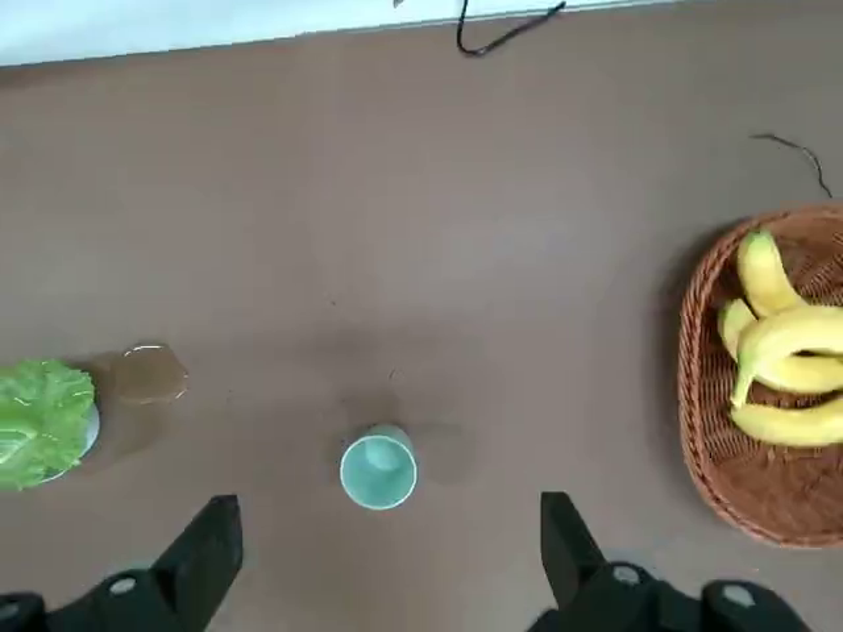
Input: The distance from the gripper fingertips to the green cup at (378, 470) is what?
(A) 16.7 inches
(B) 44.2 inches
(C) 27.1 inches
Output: A
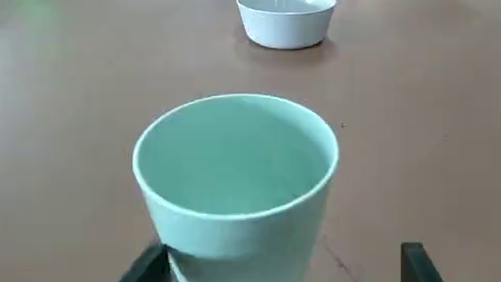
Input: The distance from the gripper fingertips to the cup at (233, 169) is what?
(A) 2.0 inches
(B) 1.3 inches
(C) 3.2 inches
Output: A
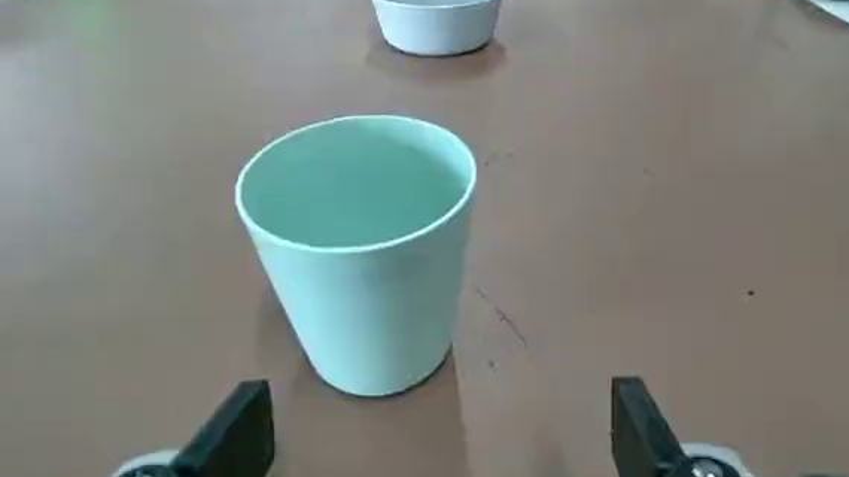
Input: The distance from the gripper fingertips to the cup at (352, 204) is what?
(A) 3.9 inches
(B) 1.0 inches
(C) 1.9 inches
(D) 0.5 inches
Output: A
